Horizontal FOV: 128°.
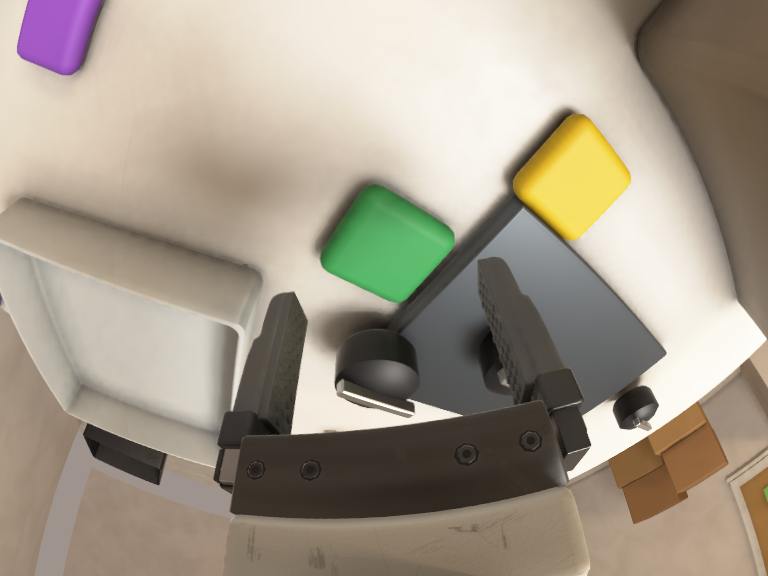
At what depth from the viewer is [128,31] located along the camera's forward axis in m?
0.10

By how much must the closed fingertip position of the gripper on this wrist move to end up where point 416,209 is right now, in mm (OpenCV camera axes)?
(15, -42, 43)

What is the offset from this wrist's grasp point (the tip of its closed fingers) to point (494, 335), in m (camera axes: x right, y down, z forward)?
(0.035, 0.014, -0.021)

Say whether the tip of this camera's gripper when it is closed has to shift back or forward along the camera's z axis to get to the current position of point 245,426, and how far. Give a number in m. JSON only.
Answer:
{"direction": "back", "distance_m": 0.049}

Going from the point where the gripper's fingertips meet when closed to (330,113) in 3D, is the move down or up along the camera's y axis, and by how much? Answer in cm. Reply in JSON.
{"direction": "up", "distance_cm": 8.5}

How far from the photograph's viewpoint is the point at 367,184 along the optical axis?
0.573 ft

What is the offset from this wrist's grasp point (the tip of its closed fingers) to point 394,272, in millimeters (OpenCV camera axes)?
(4, -10, 60)

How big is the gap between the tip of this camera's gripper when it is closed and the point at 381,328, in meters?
0.12

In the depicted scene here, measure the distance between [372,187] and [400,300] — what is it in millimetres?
72

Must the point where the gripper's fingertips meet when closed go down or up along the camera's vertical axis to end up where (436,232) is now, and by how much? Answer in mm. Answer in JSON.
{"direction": "up", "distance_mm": 30}

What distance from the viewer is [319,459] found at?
6.4 cm

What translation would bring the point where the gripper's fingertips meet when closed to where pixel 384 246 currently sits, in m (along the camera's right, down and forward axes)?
(-0.001, -0.023, 0.049)

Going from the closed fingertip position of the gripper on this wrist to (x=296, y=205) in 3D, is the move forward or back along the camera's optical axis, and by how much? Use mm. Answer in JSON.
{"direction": "forward", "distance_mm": 50}

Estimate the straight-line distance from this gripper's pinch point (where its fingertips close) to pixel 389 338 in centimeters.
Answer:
9.0

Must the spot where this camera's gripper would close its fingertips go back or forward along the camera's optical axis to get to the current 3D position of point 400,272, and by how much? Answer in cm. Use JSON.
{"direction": "forward", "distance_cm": 6.0}

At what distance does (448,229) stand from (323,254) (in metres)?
0.07

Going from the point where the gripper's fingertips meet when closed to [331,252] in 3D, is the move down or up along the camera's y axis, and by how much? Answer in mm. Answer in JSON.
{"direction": "up", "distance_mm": 20}

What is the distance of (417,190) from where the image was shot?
178 millimetres

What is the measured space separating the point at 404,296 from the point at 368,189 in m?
0.07

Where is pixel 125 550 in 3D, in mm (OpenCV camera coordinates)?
(-3463, 3517, 2685)
